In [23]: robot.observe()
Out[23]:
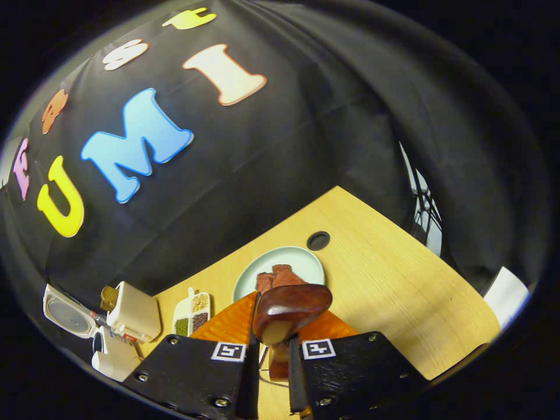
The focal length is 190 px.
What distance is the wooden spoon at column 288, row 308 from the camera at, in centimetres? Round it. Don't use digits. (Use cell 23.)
Seven centimetres.
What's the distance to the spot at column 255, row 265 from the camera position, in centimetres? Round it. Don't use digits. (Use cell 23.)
Forty-two centimetres.
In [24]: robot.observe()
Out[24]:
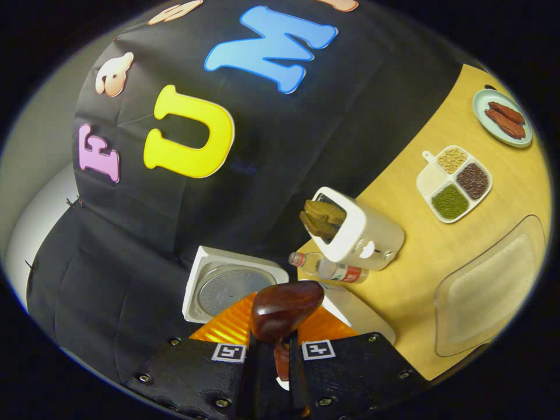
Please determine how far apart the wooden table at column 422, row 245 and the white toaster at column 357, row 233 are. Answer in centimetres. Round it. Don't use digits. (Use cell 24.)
Seventeen centimetres.
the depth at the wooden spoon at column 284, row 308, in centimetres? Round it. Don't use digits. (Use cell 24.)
Seven centimetres.
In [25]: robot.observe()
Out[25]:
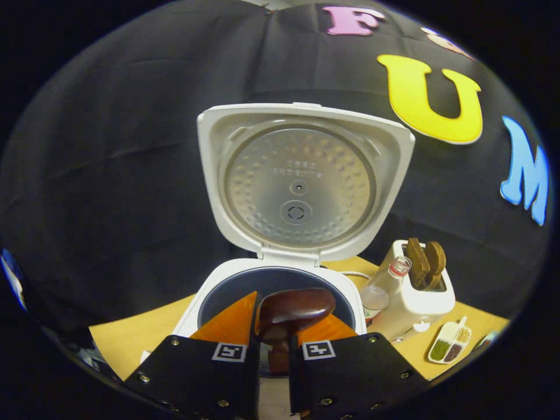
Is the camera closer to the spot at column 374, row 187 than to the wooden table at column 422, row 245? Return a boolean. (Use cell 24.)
False
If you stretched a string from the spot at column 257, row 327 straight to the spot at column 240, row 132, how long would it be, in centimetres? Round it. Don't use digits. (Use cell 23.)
Fifty-six centimetres.
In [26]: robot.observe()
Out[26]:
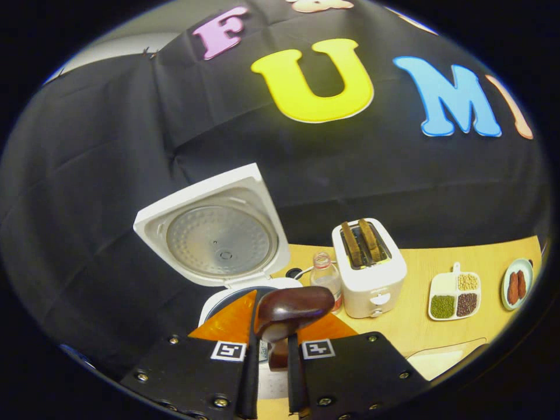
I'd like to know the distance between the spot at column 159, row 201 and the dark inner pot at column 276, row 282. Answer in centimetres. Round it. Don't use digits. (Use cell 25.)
Seventy-three centimetres.
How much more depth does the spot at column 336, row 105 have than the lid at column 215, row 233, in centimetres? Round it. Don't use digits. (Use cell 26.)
Twelve centimetres.
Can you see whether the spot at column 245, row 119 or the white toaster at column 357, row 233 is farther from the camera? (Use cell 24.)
The spot at column 245, row 119.
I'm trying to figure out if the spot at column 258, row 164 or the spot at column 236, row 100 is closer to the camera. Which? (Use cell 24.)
The spot at column 236, row 100.
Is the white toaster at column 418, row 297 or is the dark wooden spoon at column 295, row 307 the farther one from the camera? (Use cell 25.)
The white toaster.
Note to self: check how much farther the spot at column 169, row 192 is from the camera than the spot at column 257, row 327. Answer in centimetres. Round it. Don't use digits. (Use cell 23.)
Forty-five centimetres.
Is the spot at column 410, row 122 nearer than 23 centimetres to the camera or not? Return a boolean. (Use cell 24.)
False
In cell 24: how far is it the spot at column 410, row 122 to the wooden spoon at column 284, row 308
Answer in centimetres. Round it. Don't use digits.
Sixty-six centimetres.
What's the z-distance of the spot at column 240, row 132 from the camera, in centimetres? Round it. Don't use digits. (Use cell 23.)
Fifty-one centimetres.
